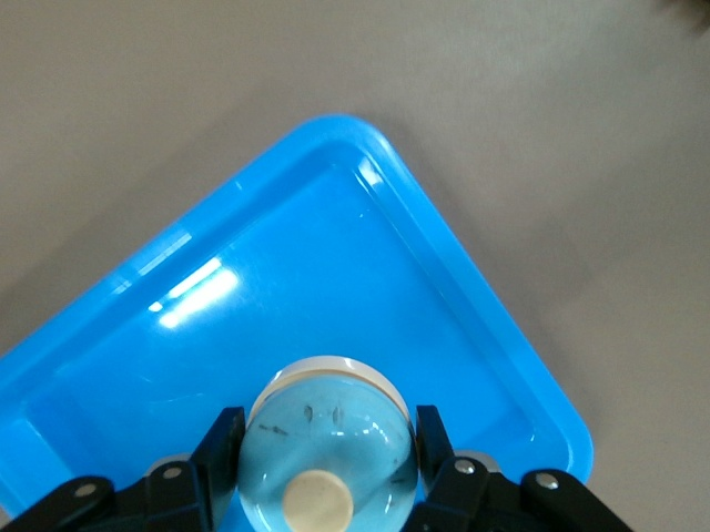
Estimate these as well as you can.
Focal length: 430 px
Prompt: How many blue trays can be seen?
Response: There is one blue tray.

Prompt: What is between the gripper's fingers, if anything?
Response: A round pale blue object with a cream rim

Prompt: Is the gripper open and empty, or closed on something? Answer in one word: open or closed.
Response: Closed

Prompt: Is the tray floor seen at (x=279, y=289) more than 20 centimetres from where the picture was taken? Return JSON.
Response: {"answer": true}

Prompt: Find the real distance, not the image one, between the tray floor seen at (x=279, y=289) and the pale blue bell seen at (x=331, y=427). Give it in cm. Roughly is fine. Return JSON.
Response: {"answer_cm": 16}

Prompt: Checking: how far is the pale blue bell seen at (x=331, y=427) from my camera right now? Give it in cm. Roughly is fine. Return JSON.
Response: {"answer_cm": 12}

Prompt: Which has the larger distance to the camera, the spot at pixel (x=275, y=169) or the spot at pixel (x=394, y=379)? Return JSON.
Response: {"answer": "spot at pixel (x=394, y=379)"}

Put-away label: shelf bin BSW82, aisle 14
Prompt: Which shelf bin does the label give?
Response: The label gives shelf bin BSW82.

